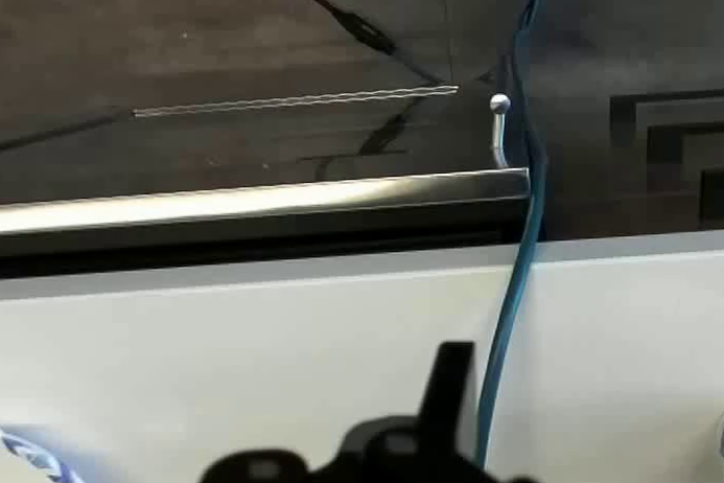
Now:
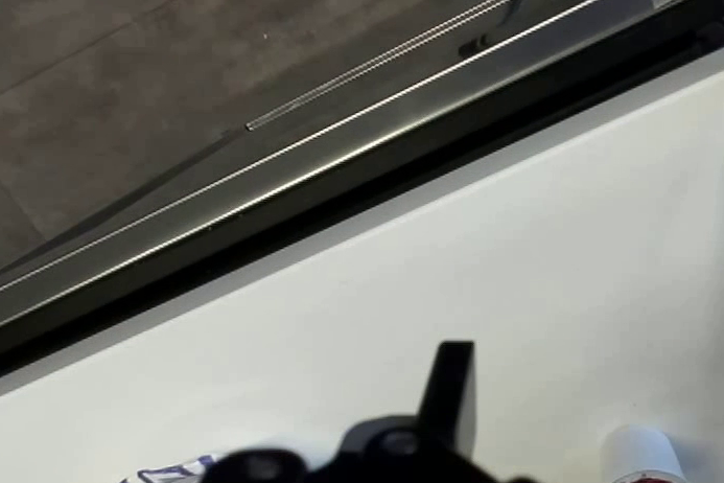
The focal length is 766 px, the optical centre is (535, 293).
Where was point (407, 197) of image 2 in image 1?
[234, 269]
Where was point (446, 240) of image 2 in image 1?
[251, 314]
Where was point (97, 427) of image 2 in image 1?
out of view
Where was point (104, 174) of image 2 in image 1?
out of view
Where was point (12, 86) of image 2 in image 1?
out of view
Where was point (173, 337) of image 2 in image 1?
out of view
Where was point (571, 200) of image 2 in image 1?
[358, 317]
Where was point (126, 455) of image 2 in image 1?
out of view
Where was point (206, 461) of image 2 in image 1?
out of view
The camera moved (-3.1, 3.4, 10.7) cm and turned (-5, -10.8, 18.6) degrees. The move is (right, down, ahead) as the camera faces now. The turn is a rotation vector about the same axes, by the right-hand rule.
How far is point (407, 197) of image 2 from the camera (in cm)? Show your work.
Same point in image 1: (234, 269)
Lens distortion: small
Corrected for the turn = (234, 269) rotated by (5, 10.8, -18.6) degrees = (385, 276)
Shift in y = 276 - 197 = 79 px
Pixels from centre = 276 - 293 = -17 px
Depth = (focal length * move down - pixels from centre * move ahead) / shift = (766 * 3.4 - (-17) * 10.7) / 79 = (2604.4 - (-181.9)) / 79 = 2786.3 / 79 = 35.3 cm
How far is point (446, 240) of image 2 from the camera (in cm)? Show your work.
Same point in image 1: (251, 314)
Lens distortion: small
Corrected for the turn = (251, 314) rotated by (5, 10.8, -18.6) degrees = (414, 311)
Shift in y = 311 - 240 = 71 px
Pixels from centre = 311 - 293 = 18 px
Depth = (focal length * move down - pixels from centre * move ahead) / shift = (766 * 3.4 - 18 * 10.7) / 71 = (2604.4 - 192.6) / 71 = 2411.8 / 71 = 34.0 cm
